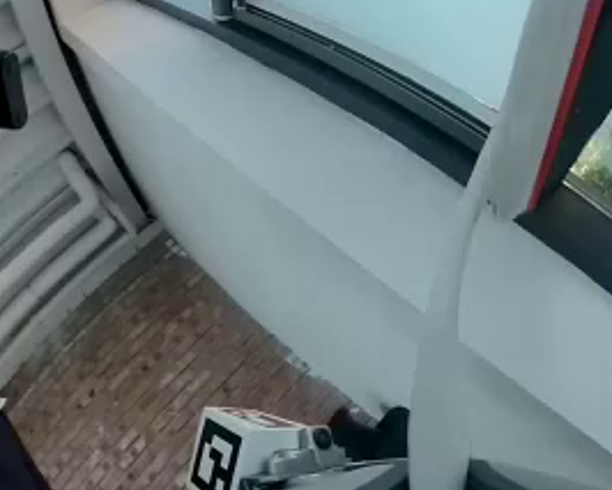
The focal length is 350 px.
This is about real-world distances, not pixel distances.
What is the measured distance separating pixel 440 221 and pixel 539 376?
280mm

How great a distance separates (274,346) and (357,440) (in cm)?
78.0

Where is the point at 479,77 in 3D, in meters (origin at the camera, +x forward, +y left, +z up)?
(0.530, -0.273, 0.303)

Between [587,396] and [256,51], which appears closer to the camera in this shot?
[587,396]

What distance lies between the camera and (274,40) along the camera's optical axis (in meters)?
0.798

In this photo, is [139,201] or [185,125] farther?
[139,201]

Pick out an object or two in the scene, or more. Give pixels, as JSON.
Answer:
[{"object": "squeegee", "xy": [511, 111]}]

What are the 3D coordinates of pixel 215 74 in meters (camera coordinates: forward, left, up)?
(0.820, 0.223, 0.382)

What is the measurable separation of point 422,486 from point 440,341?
44 mm

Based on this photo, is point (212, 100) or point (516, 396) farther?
point (212, 100)

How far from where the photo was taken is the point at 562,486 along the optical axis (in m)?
0.059

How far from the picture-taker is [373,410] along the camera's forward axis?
1260mm

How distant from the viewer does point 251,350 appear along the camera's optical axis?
5.325 feet

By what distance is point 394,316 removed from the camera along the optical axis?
1.688 feet

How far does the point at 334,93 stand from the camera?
699mm

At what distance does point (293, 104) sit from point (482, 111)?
0.372m

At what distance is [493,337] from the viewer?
398mm

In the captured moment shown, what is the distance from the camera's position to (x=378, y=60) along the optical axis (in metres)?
0.641
